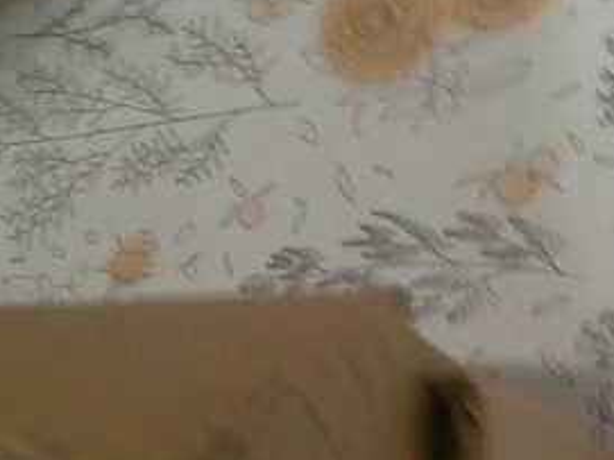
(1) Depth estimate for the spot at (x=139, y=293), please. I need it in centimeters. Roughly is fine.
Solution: 31
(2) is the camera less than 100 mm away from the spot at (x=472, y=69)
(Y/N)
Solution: N
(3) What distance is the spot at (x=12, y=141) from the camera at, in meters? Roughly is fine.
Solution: 0.36
